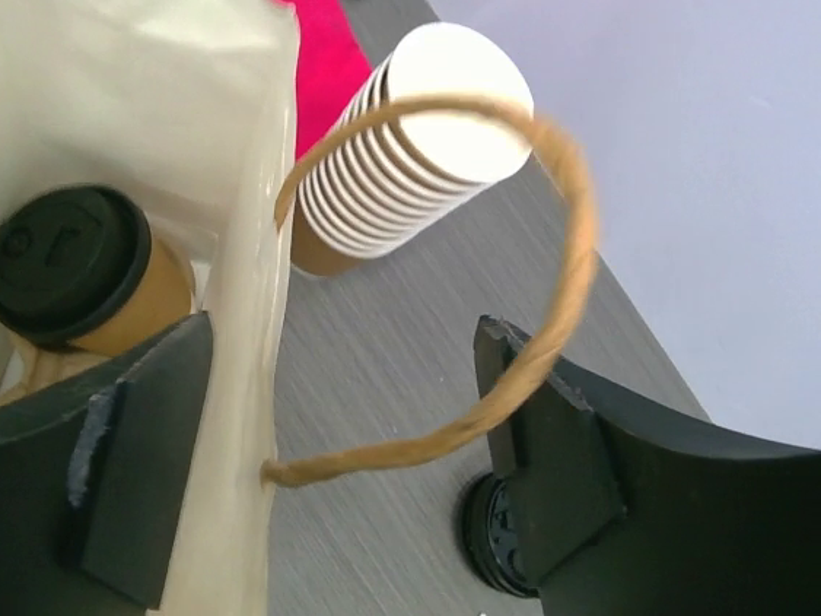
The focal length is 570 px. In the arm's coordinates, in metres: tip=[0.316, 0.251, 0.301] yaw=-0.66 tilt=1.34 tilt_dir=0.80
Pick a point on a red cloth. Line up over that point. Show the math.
Red cloth: at (333, 69)
Where the gripper would land: (174, 453)
Offset right in the image ≈ 0.088 m
Offset up in the image ≈ 0.337 m
Image right, in the arm's axes = (cos(yaw), sin(yaw)) = (cos(-0.66), sin(-0.66)) = (0.790, -0.613)
Image up, in the arm's axes = (-sin(yaw), cos(yaw)) = (0.613, 0.790)
Move = offset right × image right + offset up × image up = 0.088 × (0.790, -0.613) + 0.337 × (0.613, 0.790) = (0.276, 0.212) m
Goal = tip + move = (0.316, 0.251) + (0.276, 0.212) = (0.592, 0.463) m
Distance to move = √(0.276² + 0.212²) = 0.348 m
Lined up before the move (within 0.02 m)? 0.348 ≥ 0.02, so no
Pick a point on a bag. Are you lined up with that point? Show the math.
Bag: at (60, 54)
Where the gripper would land: (174, 453)
Offset right in the image ≈ -0.094 m
Offset up in the image ≈ 0.122 m
Image right, in the arm's axes = (cos(yaw), sin(yaw)) = (cos(-0.66), sin(-0.66)) = (0.790, -0.613)
Image up, in the arm's axes = (-sin(yaw), cos(yaw)) = (0.613, 0.790)
Move = offset right × image right + offset up × image up = -0.094 × (0.790, -0.613) + 0.122 × (0.613, 0.790) = (0.001, 0.154) m
Goal = tip + move = (0.316, 0.251) + (0.001, 0.154) = (0.317, 0.405) m
Distance to move = √(0.001² + 0.154²) = 0.154 m
Lined up (within 0.02 m)? 0.154 ≥ 0.02, so no
